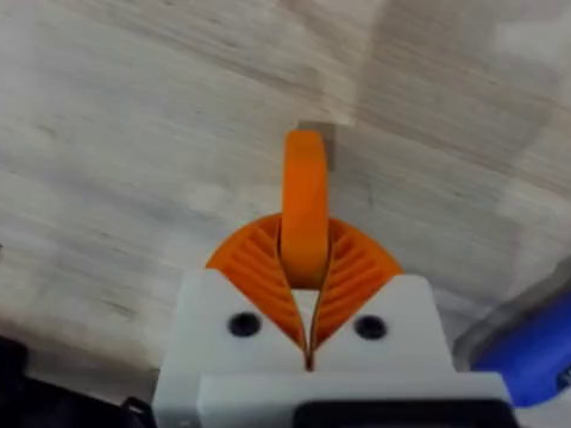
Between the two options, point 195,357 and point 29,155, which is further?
point 29,155

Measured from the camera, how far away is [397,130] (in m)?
0.243

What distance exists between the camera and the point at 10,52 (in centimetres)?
25.0

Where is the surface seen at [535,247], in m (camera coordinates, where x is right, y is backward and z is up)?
(0.156, -0.266, -0.021)

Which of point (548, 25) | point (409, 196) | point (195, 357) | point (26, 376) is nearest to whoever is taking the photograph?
point (195, 357)

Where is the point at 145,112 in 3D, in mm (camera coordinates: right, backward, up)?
(-82, -257, 60)

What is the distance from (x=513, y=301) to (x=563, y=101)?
0.436 feet

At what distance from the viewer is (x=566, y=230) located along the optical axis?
10.17 inches

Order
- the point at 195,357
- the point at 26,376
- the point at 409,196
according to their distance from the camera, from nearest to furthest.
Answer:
the point at 195,357, the point at 409,196, the point at 26,376

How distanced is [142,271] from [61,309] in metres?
0.082

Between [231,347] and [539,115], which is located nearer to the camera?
[231,347]

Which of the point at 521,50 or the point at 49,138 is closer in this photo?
the point at 521,50

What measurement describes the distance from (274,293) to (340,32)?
0.143 meters

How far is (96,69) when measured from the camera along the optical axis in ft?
0.814

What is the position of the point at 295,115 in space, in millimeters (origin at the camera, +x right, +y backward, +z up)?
(6, -247, 56)

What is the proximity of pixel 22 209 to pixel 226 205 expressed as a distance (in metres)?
0.143

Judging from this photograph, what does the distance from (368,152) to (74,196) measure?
7.59 inches

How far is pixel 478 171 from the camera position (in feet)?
0.815

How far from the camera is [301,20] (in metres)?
0.223

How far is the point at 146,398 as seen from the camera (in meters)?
0.376

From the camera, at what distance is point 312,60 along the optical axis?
0.231 metres

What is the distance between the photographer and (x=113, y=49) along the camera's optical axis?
0.242 meters
